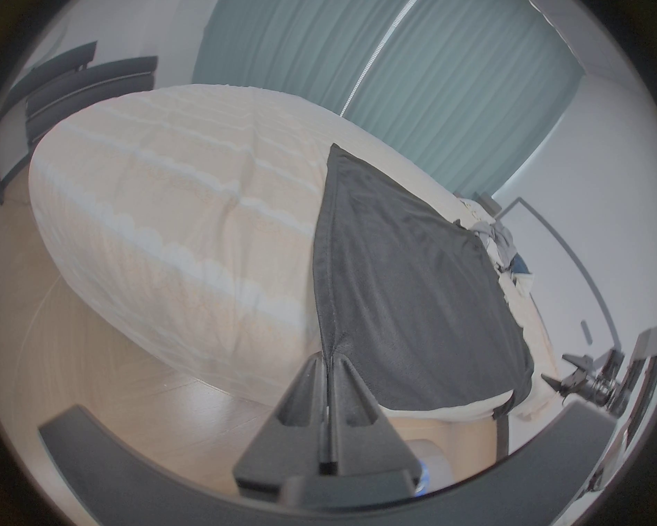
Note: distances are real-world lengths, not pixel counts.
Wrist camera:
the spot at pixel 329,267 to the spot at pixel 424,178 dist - 979 mm
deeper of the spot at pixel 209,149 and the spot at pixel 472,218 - the spot at pixel 472,218
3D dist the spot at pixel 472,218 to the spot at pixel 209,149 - 1363 mm
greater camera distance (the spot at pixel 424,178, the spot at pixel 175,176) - the spot at pixel 424,178
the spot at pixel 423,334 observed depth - 144 mm
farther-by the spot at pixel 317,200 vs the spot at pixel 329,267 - 58 mm
